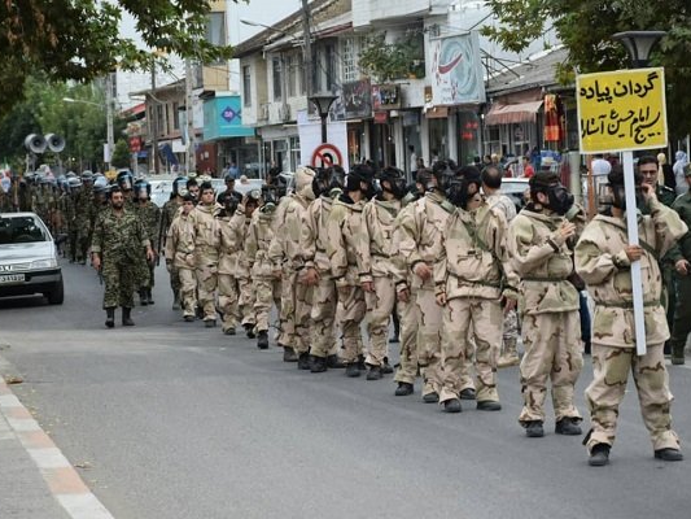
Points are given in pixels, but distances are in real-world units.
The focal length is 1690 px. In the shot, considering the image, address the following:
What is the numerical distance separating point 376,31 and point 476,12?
4870mm

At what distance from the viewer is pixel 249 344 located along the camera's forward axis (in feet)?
63.4

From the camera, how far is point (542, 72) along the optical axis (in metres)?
43.0

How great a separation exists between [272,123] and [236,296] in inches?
1824

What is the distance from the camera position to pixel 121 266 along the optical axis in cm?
2236

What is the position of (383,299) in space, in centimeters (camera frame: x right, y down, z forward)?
(33, 35, 1487)

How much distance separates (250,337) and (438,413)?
735 centimetres

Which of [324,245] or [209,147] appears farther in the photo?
[209,147]

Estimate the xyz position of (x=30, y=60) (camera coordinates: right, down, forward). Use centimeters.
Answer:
(-403, -254, 2152)

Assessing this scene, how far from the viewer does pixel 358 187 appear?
15463 mm

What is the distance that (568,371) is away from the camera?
11454mm

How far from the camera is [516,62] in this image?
159 ft

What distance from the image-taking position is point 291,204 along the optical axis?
16636 mm

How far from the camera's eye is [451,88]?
47.0m

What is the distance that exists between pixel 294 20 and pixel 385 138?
35.3 ft

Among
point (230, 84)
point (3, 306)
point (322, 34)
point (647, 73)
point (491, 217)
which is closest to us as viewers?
point (647, 73)

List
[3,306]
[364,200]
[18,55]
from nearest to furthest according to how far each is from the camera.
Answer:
[364,200] < [18,55] < [3,306]

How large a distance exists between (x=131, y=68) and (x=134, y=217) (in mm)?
2298

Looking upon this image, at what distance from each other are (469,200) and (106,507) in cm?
440

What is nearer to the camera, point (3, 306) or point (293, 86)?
point (3, 306)

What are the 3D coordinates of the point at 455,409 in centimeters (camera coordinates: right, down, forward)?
(84, 114, 1280)

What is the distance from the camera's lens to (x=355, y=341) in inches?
617

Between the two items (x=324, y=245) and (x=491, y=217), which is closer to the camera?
(x=491, y=217)
